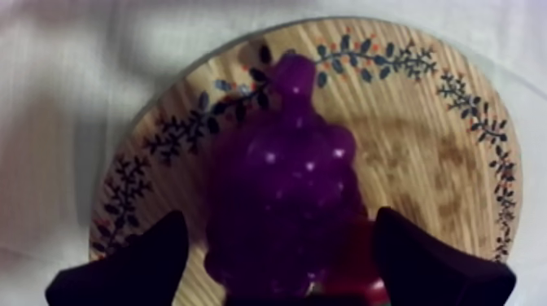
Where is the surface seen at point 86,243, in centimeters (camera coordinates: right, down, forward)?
(-10.9, 5.2, 15.5)

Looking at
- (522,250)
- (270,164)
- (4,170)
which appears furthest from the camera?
(522,250)

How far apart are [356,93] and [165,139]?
0.097 m

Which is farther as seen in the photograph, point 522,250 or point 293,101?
point 522,250

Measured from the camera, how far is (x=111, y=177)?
0.139 metres

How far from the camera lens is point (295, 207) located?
108 millimetres

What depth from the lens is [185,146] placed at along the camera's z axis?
144 mm

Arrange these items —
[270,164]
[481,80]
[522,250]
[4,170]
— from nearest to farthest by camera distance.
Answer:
[270,164] < [4,170] < [481,80] < [522,250]

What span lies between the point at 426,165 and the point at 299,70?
0.124 m

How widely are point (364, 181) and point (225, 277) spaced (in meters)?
0.099

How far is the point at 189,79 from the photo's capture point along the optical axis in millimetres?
135

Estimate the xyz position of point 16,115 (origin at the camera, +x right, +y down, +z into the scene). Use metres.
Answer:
(-0.139, -0.022, 0.128)

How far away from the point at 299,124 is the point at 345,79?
57 mm

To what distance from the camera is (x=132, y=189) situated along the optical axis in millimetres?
143

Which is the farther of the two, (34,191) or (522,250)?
(522,250)

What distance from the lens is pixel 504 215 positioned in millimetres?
203

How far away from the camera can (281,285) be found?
11.3cm

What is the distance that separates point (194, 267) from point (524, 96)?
0.275 metres

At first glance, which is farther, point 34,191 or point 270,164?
point 34,191

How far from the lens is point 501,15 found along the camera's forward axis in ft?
0.559

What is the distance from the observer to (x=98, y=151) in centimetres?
14.4

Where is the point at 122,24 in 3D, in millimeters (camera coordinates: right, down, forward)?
(-73, -63, 131)

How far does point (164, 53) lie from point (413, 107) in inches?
5.35
